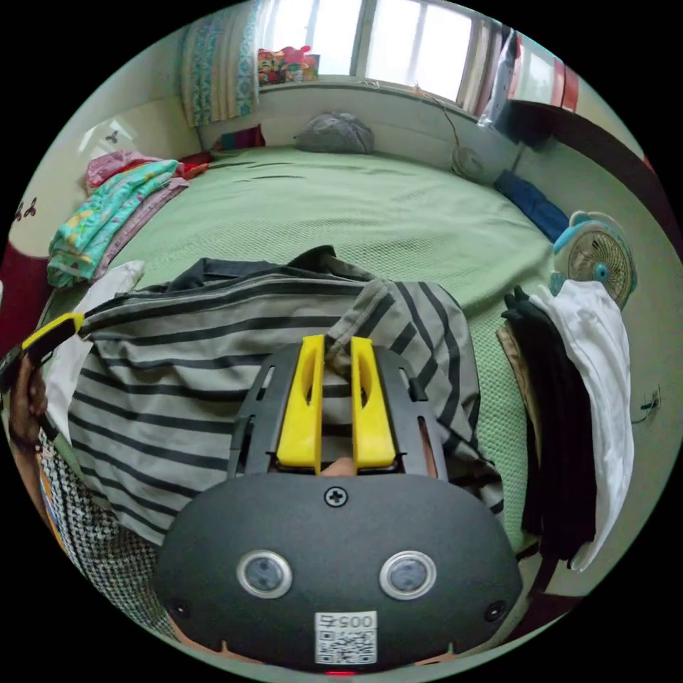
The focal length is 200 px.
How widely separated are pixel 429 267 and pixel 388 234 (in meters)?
0.096

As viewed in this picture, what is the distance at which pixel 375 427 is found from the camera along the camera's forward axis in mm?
70

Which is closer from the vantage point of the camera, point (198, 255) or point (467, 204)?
point (198, 255)

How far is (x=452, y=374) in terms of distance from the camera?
17.3 cm

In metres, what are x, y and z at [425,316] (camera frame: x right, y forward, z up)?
(0.090, 0.207, 0.033)

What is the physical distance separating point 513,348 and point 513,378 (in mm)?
41

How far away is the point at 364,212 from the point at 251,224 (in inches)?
9.03

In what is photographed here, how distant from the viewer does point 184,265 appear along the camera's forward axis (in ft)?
0.828

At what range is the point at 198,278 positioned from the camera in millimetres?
222

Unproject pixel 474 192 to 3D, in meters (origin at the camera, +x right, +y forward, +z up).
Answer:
(0.599, 0.624, 0.701)

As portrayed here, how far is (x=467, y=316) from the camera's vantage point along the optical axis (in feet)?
0.787

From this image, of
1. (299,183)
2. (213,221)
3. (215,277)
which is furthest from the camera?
(299,183)

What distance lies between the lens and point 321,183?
0.444m

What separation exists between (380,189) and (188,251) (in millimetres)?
511

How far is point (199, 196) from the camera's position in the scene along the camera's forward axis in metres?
0.420

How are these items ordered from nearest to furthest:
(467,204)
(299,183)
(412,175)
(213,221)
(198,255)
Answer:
(198,255)
(213,221)
(299,183)
(467,204)
(412,175)

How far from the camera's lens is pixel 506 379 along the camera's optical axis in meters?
0.205

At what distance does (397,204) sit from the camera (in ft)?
1.330

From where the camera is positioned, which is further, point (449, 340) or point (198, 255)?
point (198, 255)

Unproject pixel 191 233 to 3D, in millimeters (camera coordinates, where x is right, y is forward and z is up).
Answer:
(-322, 304, 236)

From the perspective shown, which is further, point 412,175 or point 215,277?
point 412,175

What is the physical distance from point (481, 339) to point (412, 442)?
237mm

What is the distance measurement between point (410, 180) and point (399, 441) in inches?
33.25
